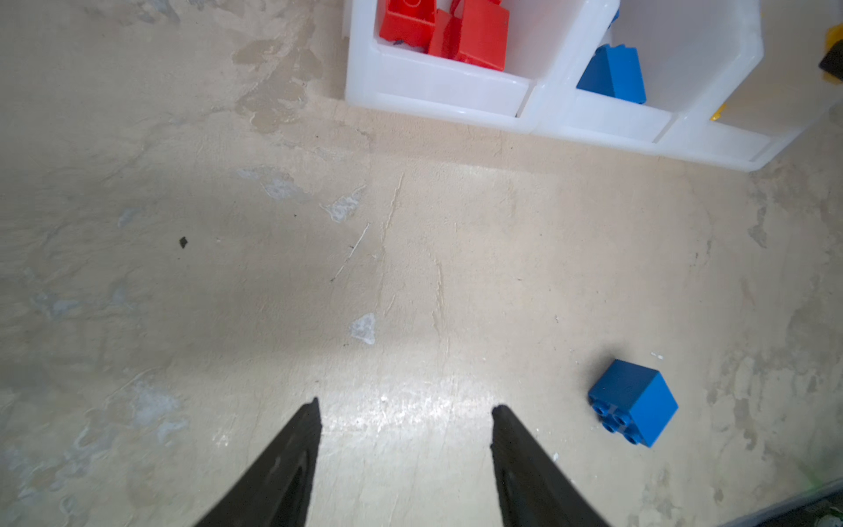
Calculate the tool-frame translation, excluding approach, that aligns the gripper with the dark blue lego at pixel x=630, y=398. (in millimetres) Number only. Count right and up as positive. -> 157, -87
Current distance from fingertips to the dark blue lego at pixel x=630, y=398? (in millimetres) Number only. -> 196
